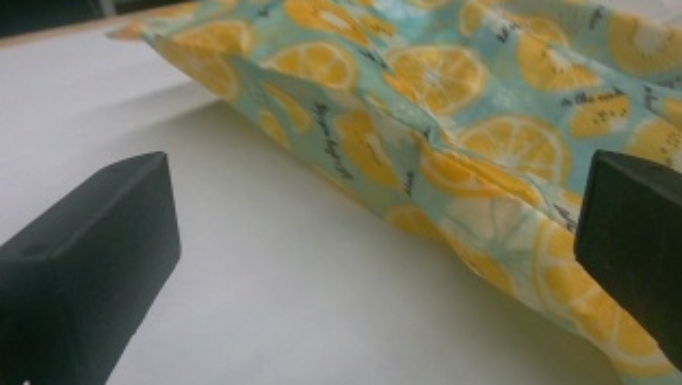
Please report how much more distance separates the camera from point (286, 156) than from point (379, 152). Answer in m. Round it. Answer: Point (286, 156) is farther by 0.07 m.
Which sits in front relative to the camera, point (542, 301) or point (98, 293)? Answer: Going with point (98, 293).
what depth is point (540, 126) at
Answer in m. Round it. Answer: Approximately 0.24 m.
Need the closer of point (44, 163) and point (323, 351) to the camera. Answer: It's point (323, 351).
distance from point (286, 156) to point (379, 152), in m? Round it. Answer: approx 0.08 m
